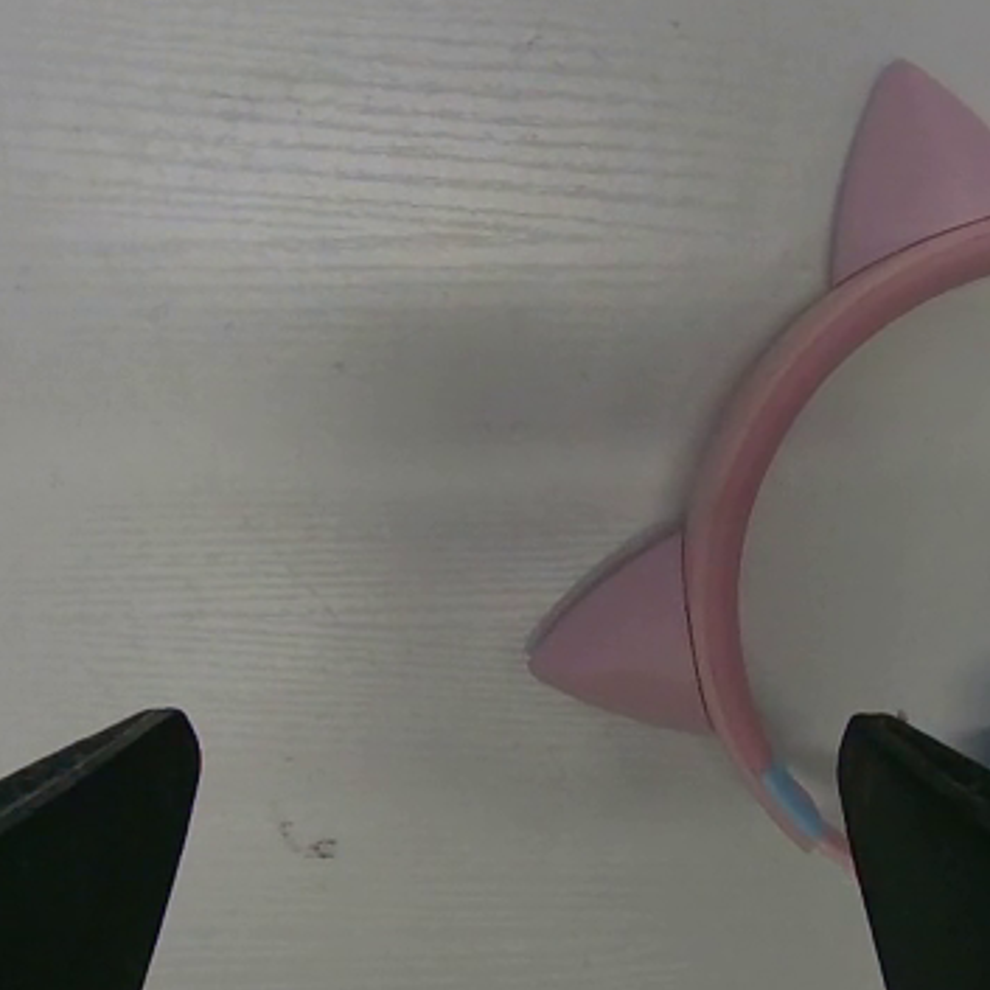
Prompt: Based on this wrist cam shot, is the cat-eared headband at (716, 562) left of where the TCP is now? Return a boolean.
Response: False

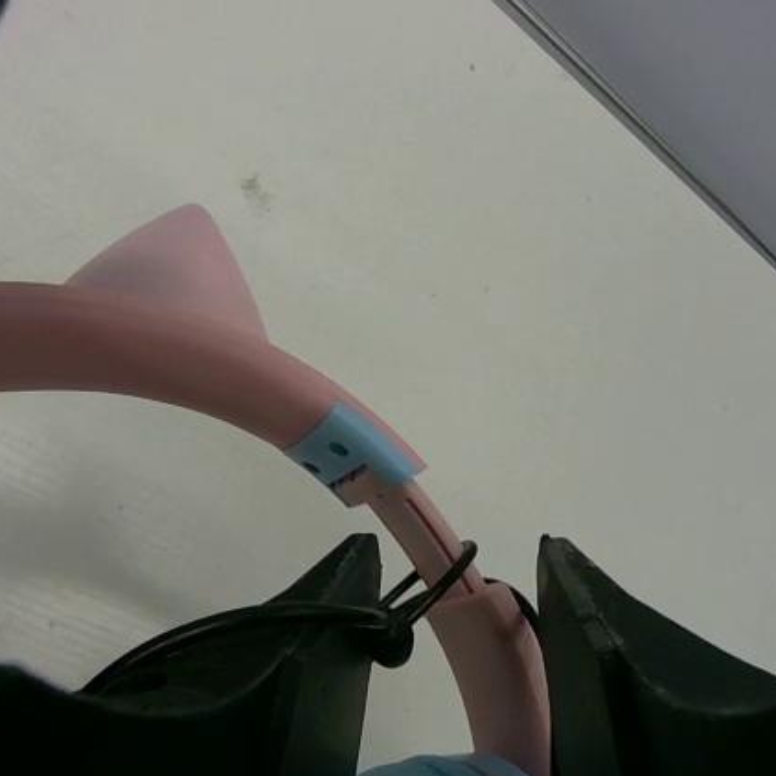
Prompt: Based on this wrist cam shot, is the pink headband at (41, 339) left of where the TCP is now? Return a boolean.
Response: True

